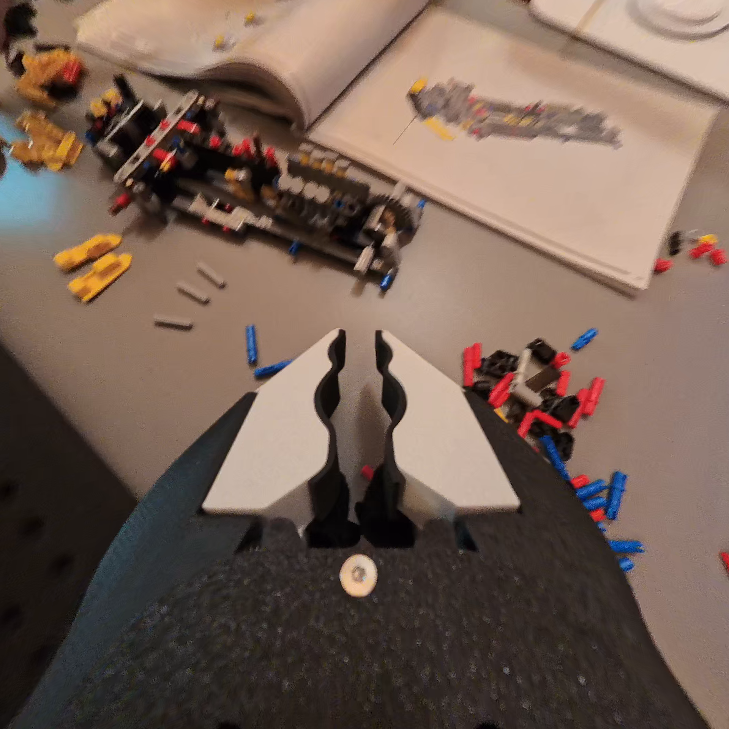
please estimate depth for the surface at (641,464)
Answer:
approx. 16.2 centimetres
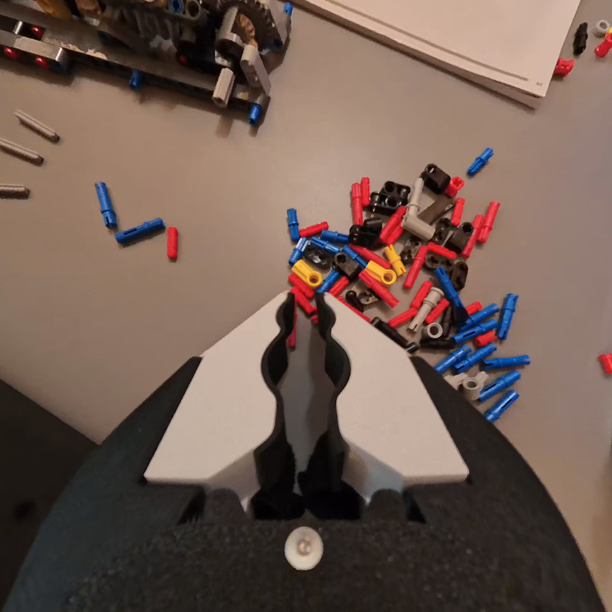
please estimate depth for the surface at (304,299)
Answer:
approx. 15.9 centimetres
